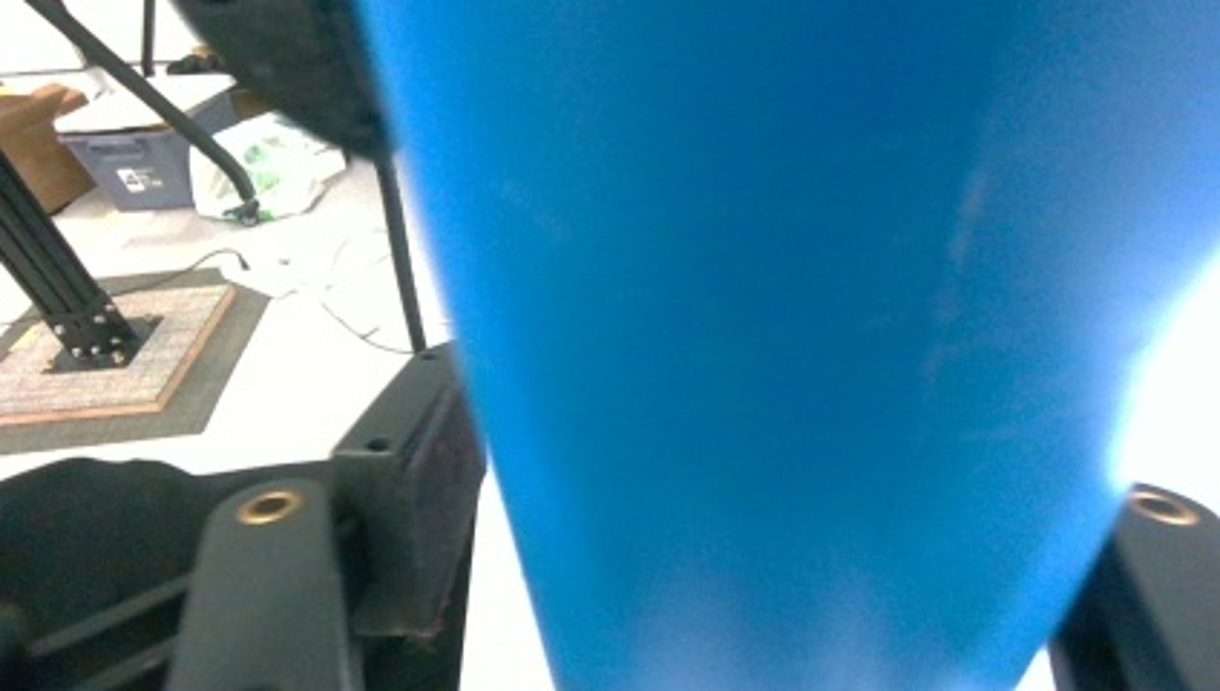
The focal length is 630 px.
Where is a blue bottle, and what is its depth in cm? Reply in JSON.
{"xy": [792, 332], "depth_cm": 4.0}
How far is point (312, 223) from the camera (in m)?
2.367
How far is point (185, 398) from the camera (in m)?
1.599
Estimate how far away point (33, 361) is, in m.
1.771
